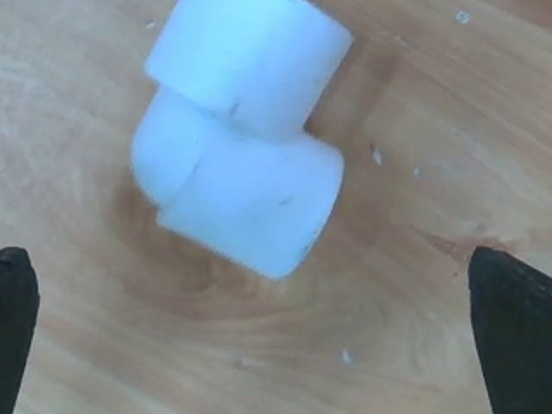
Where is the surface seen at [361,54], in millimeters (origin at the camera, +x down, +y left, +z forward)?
(-38, -21, 182)

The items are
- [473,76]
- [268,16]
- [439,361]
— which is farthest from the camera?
[473,76]

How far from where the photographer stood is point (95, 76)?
0.587 ft

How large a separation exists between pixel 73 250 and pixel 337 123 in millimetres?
74

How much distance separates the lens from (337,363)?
199mm

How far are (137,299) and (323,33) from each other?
8.6 cm

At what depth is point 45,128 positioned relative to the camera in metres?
0.181

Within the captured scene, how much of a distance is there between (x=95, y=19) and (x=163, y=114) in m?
0.039

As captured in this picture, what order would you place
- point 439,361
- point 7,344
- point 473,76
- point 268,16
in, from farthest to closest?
point 473,76 > point 268,16 > point 439,361 > point 7,344

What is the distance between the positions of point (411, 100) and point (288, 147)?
0.146 feet

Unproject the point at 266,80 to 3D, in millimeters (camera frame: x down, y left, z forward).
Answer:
(-26, 2, 148)

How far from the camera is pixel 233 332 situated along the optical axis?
19.6 centimetres

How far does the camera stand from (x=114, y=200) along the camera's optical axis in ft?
0.611

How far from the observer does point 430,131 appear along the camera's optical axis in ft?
0.613

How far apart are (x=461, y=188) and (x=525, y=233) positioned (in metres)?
0.021

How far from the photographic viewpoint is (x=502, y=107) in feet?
0.612

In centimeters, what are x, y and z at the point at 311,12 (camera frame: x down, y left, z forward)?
(-3.9, -0.7, 14.5)

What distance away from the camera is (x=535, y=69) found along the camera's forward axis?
0.607 feet

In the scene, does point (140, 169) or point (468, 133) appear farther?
point (468, 133)

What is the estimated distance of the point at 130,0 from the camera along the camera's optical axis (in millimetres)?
175

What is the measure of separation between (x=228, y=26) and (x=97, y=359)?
9.8cm

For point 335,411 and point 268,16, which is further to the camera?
point 335,411
